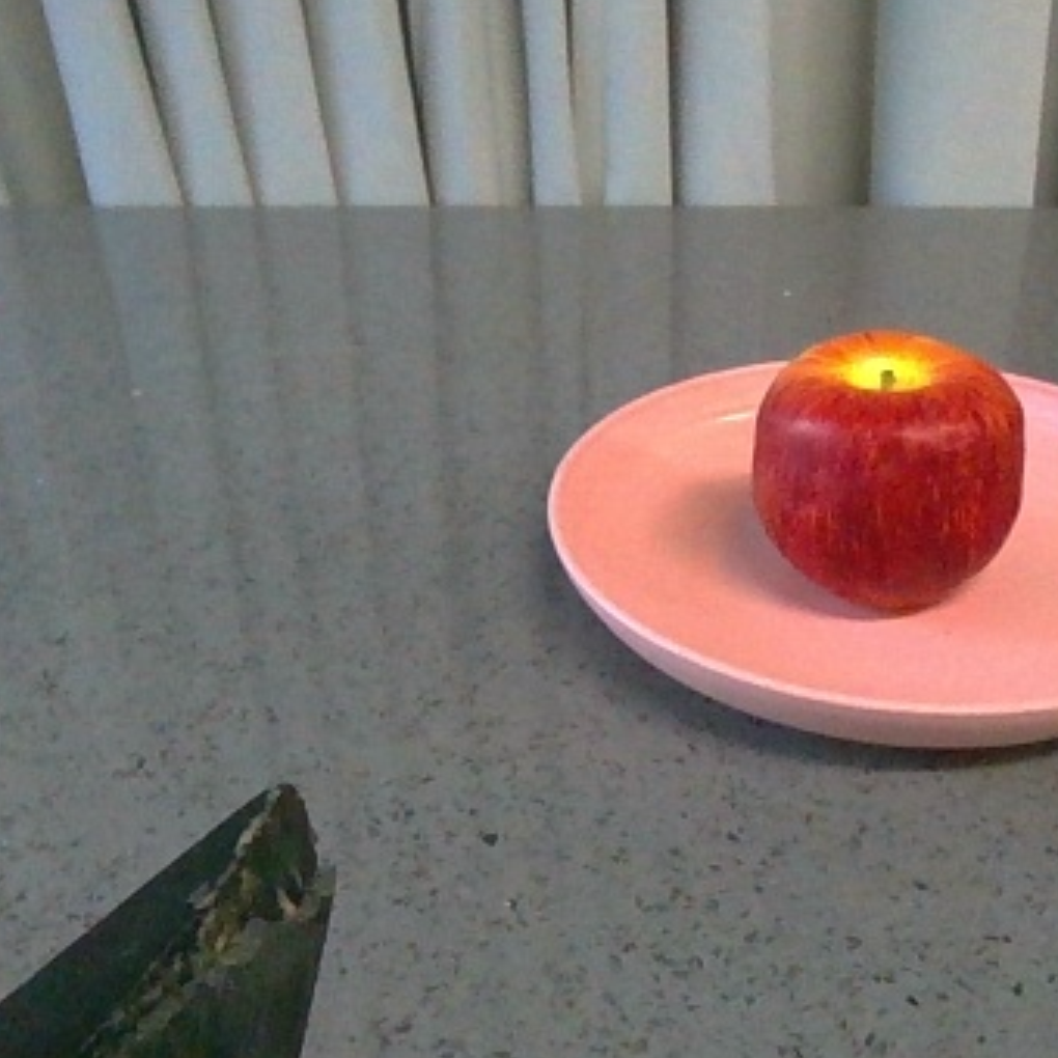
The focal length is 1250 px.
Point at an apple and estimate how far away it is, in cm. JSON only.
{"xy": [885, 443], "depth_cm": 29.8}
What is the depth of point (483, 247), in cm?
63.6
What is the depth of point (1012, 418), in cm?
31.5
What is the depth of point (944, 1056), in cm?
22.0
